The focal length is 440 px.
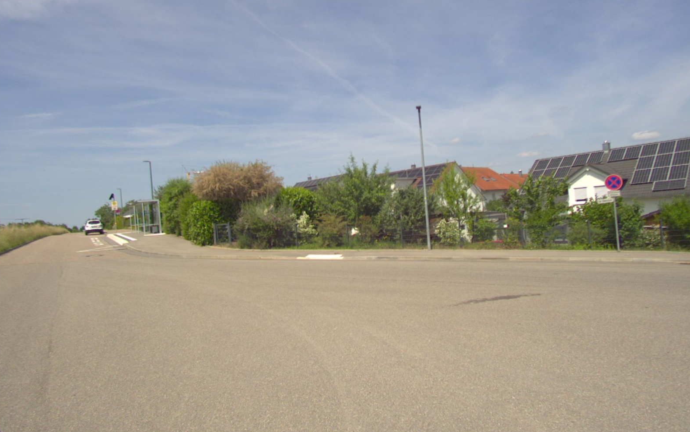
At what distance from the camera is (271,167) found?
79.5 feet

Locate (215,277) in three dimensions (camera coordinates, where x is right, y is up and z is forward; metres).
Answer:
(-3.55, -1.65, 11.82)

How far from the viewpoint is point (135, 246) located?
23980 mm

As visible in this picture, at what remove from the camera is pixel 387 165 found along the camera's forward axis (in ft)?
84.7

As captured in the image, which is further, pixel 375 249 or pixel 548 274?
pixel 375 249

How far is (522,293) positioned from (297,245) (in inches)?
520

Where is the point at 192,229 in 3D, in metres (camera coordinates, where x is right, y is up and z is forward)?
(-8.15, -0.72, 22.99)

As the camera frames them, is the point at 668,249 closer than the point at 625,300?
No

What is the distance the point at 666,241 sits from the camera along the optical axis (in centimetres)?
1845

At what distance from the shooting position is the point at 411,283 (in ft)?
34.7

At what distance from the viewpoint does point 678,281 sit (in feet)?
34.5

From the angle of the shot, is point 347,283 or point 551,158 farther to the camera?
point 551,158

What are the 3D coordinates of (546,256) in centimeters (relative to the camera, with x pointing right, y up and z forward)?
(736, -143, 1628)

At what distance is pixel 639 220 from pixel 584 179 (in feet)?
55.6

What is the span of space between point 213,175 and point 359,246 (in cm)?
831

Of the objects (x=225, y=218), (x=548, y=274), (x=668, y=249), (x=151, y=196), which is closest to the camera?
(x=548, y=274)

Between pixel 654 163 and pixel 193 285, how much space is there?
114 ft

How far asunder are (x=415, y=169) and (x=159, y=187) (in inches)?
1096

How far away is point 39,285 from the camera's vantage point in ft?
36.7

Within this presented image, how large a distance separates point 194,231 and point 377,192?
983 centimetres

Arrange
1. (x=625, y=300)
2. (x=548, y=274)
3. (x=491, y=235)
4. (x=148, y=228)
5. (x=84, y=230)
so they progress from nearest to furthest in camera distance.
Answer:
(x=625, y=300) → (x=548, y=274) → (x=491, y=235) → (x=148, y=228) → (x=84, y=230)

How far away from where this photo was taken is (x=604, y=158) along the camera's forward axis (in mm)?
36366

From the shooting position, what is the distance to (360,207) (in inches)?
924
